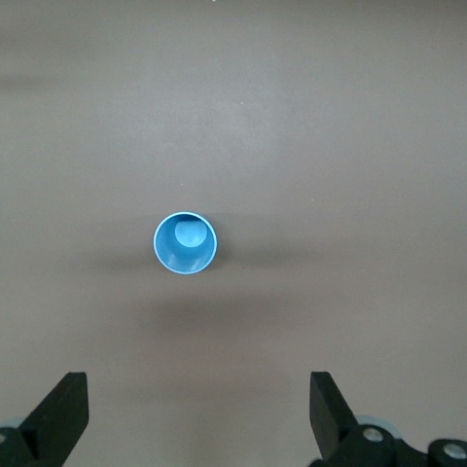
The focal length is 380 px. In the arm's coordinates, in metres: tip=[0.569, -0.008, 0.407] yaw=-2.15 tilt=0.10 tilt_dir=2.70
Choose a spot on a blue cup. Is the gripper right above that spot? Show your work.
Blue cup: pixel (185, 237)
Where the gripper would land: (213, 233)
Gap right in the picture ≈ -0.043 m
Gap up in the picture ≈ -0.013 m
Picture right, in the arm's axes = (cos(yaw), sin(yaw)) = (cos(-2.15), sin(-2.15)) = (-0.547, -0.837)
Picture up, in the arm's axes = (-sin(yaw), cos(yaw)) = (0.837, -0.547)
Move = gap right × picture right + gap up × picture up = -0.043 × (-0.547, -0.837) + (-0.013) × (0.837, -0.547) = (0.013, 0.043) m
Target = tip + move = (0.569, -0.008) + (0.013, 0.043) = (0.582, 0.035) m
Distance to move = √(0.013² + 0.043²) = 0.045 m
Lined up (within 0.02 m)? 0.045 ≥ 0.02, so no
